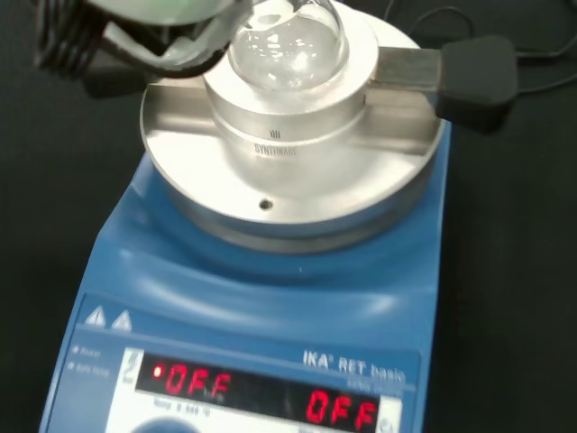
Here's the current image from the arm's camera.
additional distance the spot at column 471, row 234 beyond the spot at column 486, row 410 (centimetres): 5.4
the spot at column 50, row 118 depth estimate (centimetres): 37.4
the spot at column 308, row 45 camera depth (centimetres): 21.3
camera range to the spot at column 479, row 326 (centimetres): 29.0
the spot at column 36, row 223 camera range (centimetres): 32.9
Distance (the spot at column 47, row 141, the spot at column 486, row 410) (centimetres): 30.6
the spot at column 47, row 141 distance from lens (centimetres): 36.3
